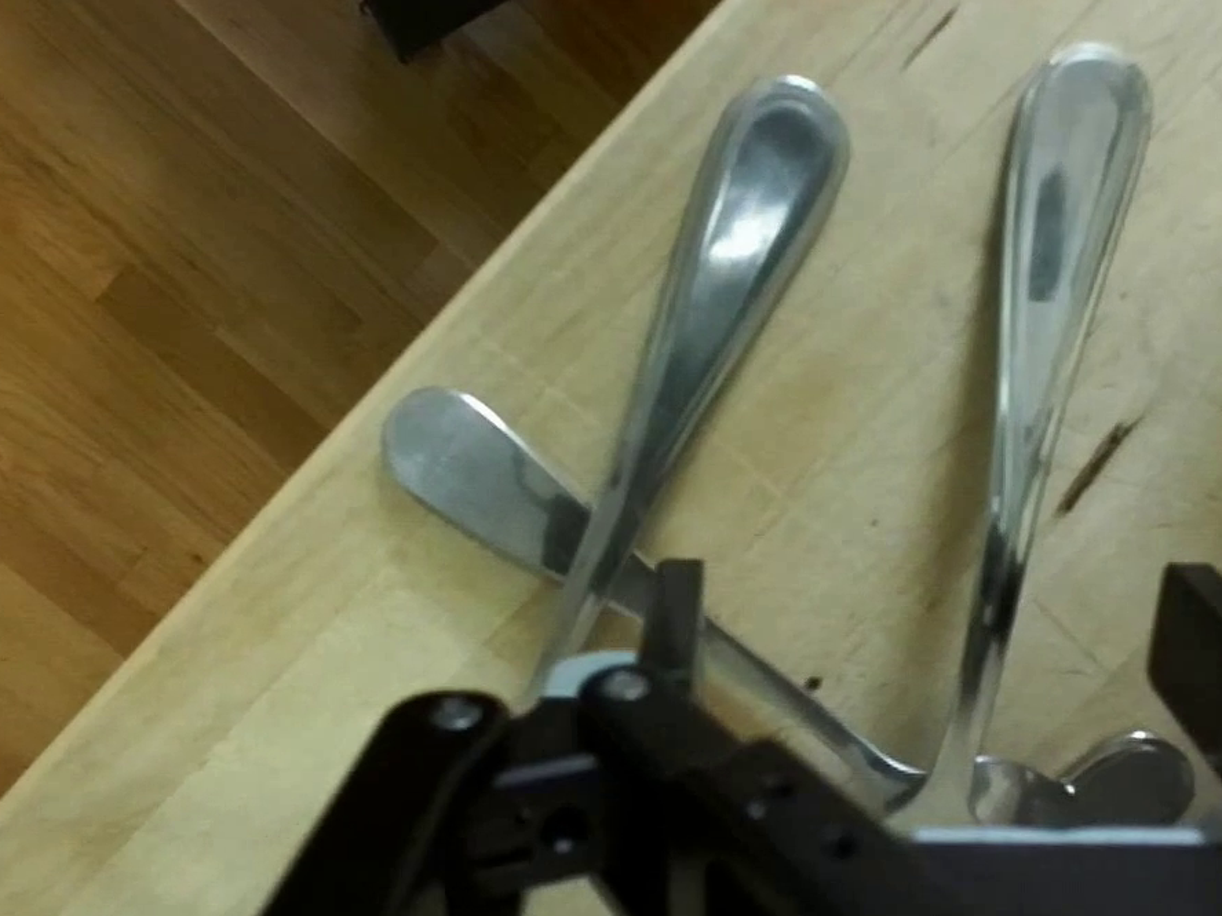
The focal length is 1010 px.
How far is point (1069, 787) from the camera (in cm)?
19.9
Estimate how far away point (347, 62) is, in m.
0.993
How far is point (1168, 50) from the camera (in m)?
0.173
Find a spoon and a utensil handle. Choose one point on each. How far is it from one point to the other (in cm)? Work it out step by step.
Spoon: at (464, 466), depth ≈ 17.7 cm
Utensil handle: at (777, 153), depth ≈ 17.1 cm
Difference in the image plane ≈ 7.6 cm
Depth difference = 17.7 − 17.1 = 0.6 cm
Straight-line distance = √(difference in the image plane² + depth difference²) = √(7.6² + 0.6²) = 7.6 cm
